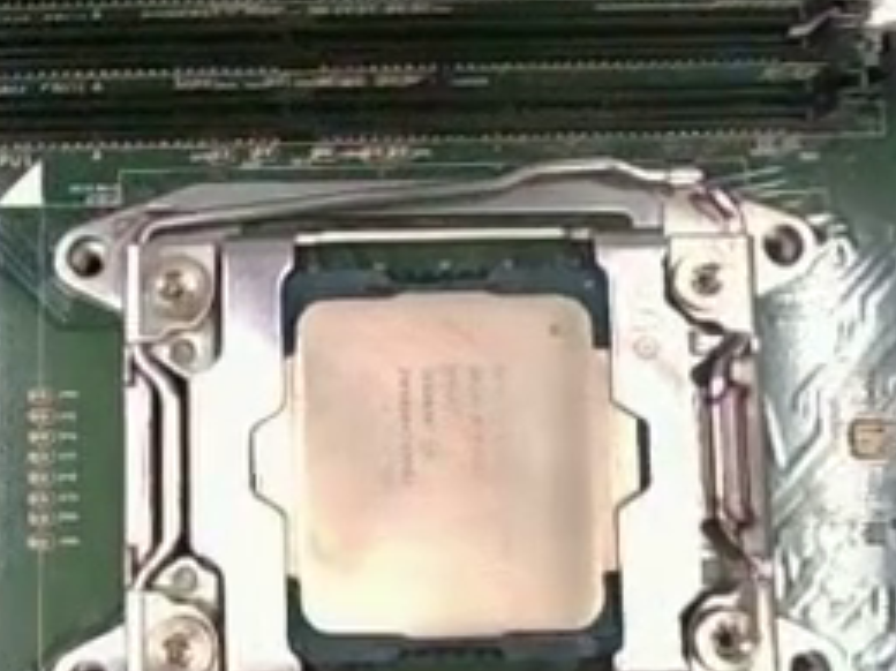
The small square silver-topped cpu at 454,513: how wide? Approximately 4.0 cm
